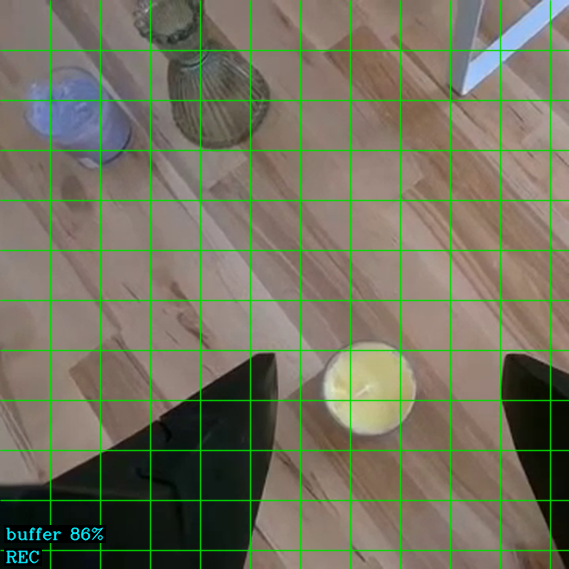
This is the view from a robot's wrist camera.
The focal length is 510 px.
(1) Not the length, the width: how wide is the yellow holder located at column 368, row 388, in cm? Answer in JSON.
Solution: {"estimate_cm": 5.1}
